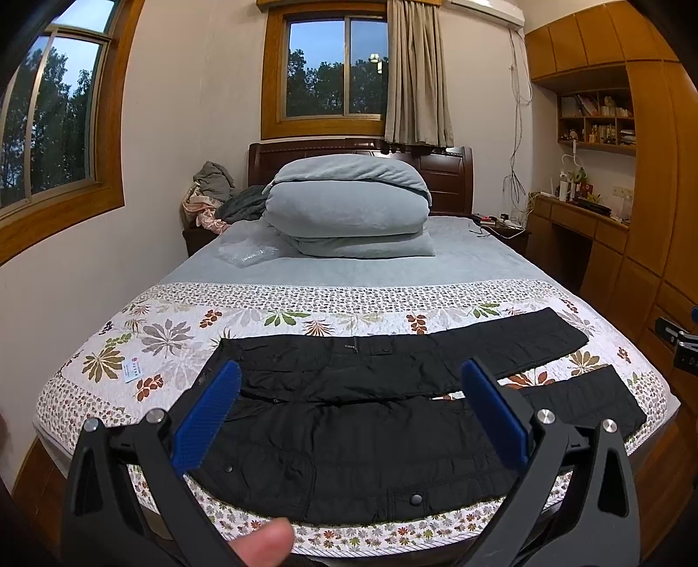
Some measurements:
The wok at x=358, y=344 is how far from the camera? Wok not found.
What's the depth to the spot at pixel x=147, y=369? 44.5cm.
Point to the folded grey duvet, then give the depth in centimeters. x=349, y=209, 105.8cm
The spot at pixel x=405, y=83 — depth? 160.2cm.
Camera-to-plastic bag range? 107.9cm.
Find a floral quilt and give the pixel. x=174, y=332
